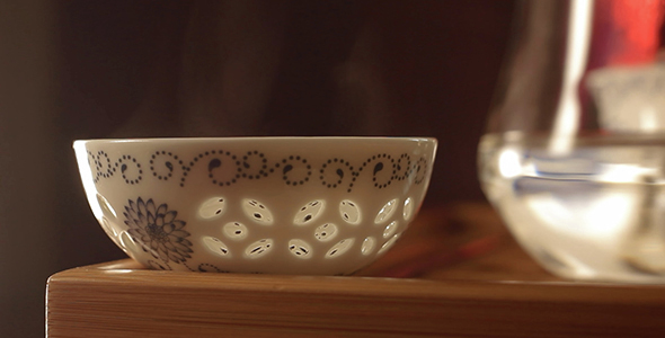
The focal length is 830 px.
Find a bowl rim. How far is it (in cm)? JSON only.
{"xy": [273, 140], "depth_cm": 15.3}
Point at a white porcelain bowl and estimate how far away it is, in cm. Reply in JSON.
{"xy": [256, 198], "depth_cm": 15.4}
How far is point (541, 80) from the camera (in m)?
0.161
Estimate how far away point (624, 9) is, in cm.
15.2
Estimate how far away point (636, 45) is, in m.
0.155
